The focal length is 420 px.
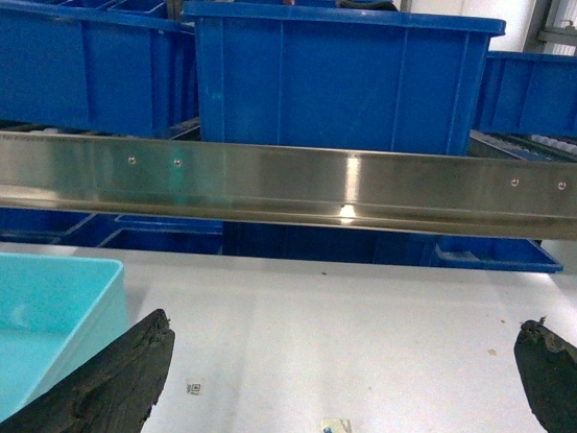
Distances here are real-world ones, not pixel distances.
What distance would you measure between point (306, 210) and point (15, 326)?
35.0cm

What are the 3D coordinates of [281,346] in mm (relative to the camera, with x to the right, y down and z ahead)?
(-8, 144, 459)

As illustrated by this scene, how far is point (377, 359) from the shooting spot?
445 mm

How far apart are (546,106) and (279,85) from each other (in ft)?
2.32

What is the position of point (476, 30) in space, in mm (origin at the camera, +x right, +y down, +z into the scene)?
(202, -199, 448)

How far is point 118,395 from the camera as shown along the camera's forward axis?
0.08 metres

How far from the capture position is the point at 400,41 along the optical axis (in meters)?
0.46

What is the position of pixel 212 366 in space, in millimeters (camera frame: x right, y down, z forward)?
(-78, 155, 432)

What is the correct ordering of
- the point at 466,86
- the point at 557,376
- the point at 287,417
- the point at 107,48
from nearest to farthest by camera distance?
1. the point at 557,376
2. the point at 287,417
3. the point at 466,86
4. the point at 107,48

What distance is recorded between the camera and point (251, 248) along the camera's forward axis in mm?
904

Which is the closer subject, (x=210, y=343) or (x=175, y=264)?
(x=210, y=343)

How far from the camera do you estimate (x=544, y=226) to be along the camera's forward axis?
1.749 feet

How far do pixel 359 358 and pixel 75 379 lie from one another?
408 millimetres

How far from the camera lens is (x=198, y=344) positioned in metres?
0.46

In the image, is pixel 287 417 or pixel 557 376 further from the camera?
pixel 287 417

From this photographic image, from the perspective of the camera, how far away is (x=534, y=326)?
9.3 centimetres

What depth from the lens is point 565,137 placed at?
906 mm

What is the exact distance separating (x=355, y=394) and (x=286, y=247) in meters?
0.51

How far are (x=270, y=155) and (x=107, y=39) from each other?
0.31m

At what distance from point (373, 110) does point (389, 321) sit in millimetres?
253

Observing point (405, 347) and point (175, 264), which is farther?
point (175, 264)

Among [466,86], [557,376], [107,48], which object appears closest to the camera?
[557,376]

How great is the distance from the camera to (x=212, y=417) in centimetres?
37.7
